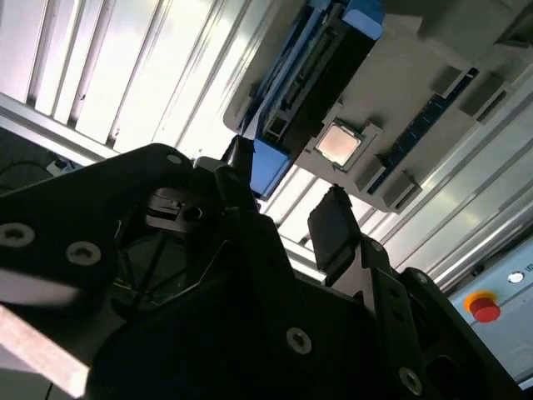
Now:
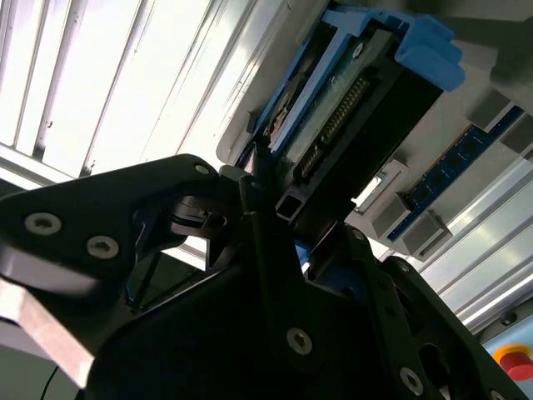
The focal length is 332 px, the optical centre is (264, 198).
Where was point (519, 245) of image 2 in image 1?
[483, 203]
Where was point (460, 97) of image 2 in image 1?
[424, 70]
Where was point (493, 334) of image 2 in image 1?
[463, 285]
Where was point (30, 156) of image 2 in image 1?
[65, 124]
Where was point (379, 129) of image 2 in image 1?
[336, 68]
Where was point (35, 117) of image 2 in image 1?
[70, 91]
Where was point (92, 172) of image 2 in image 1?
[116, 140]
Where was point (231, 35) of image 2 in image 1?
[235, 20]
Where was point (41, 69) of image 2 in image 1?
[77, 50]
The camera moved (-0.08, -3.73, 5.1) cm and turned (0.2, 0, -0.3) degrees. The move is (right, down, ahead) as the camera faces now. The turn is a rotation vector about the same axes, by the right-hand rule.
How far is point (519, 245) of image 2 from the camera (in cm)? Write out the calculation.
Same point in image 1: (483, 203)
Lens distortion: small
Corrected for the turn = (483, 203) rotated by (-0.2, 0, 0.3) degrees = (483, 205)
Parallax in y = 205 - 245 = -40 px
Pixels from centre = 205 - 198 = 7 px
Depth = (focal length * move down - pixels from centre * move ahead) / parallax = (332 * (-3.73) - 7 * 5.1) / (-40) = (-1238.36 - 35.7) / (-40) = -1274.06 / (-40) = 31.9 cm
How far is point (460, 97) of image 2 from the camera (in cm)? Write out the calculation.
Same point in image 1: (424, 70)
Lens distortion: small
Corrected for the turn = (424, 70) rotated by (-0.2, 0, 0.3) degrees = (424, 72)
Parallax in x = 424 - 460 = -36 px
Pixels from centre = 424 - 264 = 160 px
Depth = (focal length * move right - pixels from centre * move ahead) / parallax = (332 * (-0.08) - 160 * 5.1) / (-36) = (-26.56 - 816) / (-36) = -842.56 / (-36) = 23.4 cm
